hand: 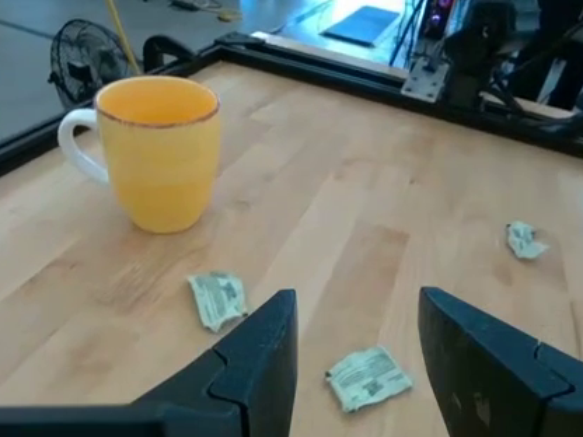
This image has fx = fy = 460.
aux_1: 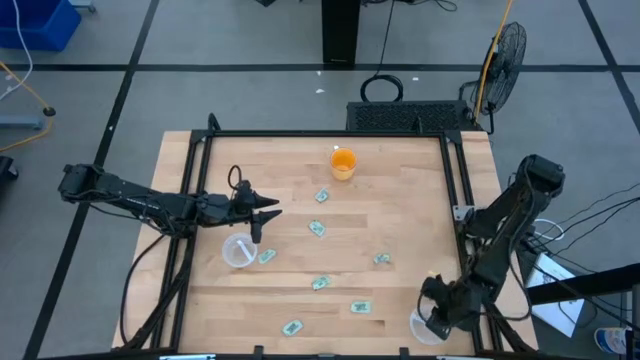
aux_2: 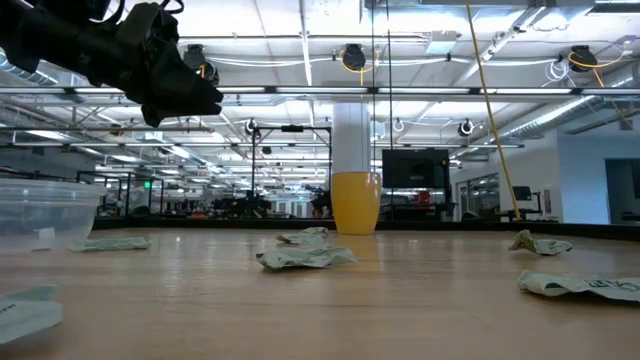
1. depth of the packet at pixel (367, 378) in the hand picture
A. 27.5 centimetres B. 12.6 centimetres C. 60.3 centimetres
A.
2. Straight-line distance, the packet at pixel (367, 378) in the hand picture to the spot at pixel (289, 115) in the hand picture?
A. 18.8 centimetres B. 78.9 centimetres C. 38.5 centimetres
C.
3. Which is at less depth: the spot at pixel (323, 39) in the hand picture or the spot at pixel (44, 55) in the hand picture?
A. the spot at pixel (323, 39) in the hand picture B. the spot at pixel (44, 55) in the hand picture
B.
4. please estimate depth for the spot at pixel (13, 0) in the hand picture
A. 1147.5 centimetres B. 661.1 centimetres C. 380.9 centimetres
C.
